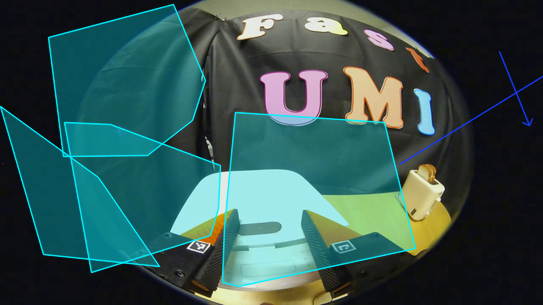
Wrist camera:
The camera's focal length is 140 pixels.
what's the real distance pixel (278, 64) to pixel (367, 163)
67.4 centimetres
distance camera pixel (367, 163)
53.1 centimetres
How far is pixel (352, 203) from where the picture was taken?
40.5 centimetres
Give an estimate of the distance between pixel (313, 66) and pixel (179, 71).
59.3 centimetres
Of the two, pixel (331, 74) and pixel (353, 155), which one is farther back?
Pixel (353, 155)
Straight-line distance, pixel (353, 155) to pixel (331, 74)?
42.1 centimetres
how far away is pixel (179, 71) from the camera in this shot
38.6 centimetres
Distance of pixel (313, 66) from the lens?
44.3 centimetres
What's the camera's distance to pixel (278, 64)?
49.1 centimetres
